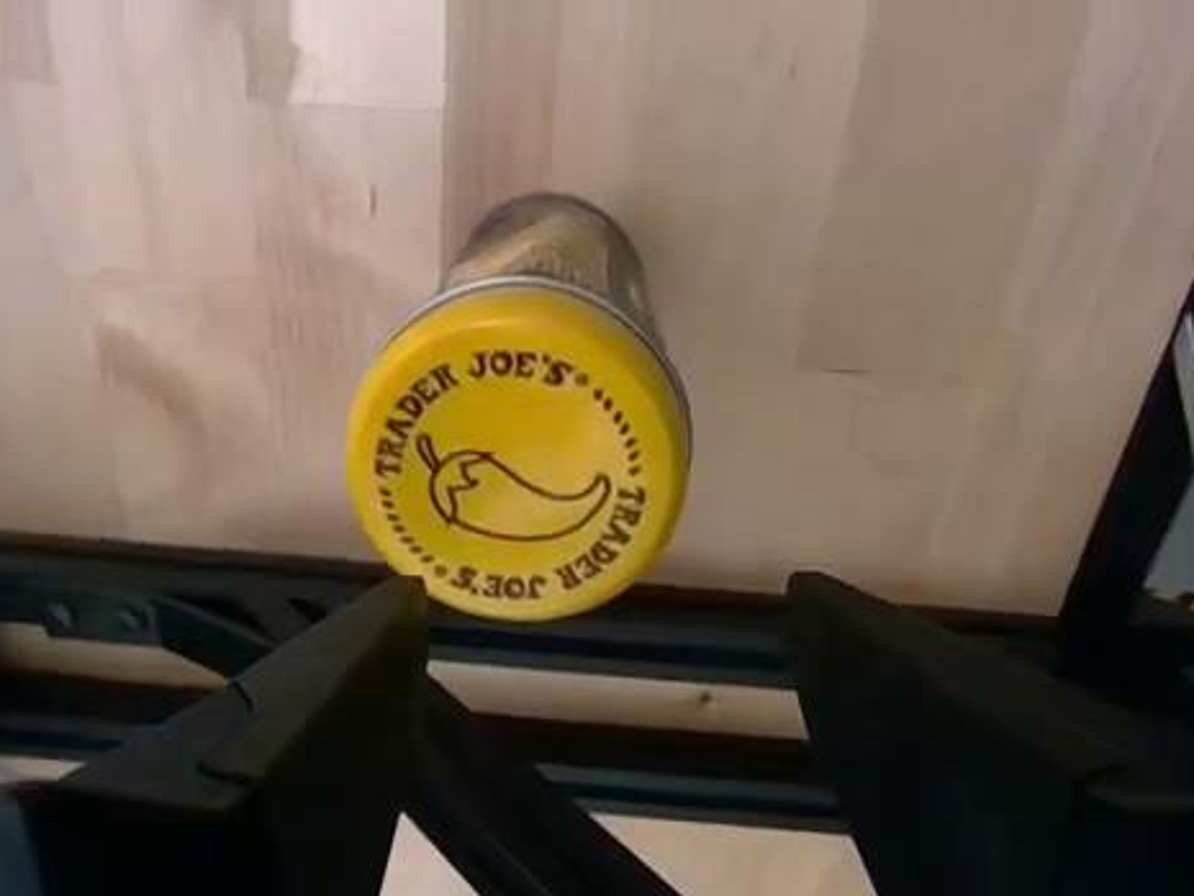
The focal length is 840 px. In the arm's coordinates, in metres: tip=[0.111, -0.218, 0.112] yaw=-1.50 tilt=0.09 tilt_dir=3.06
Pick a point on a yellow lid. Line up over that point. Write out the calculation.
Yellow lid: at (517, 481)
Spot straight below the gripper: (589, 571)
Gap right in the image ~ -0.010 m
Gap up in the image ~ 0.014 m
Image right, in the arm's axes = (cos(yaw), sin(yaw)) = (cos(-1.50), sin(-1.50)) = (0.071, -0.997)
Image up, in the arm's axes = (-sin(yaw), cos(yaw)) = (0.997, 0.071)
Move = gap right * image right + gap up * image up = -0.010 * (0.071, -0.997) + 0.014 * (0.997, 0.071) = (0.013, 0.011) m
Target = tip + move = (0.111, -0.218) + (0.013, 0.011) = (0.124, -0.207) m
Length of the move = sqrt(0.013**2 + 0.011**2) = 0.017 m
Lined up before the move (within 0.02 m)? 0.017 < 0.02, so yes
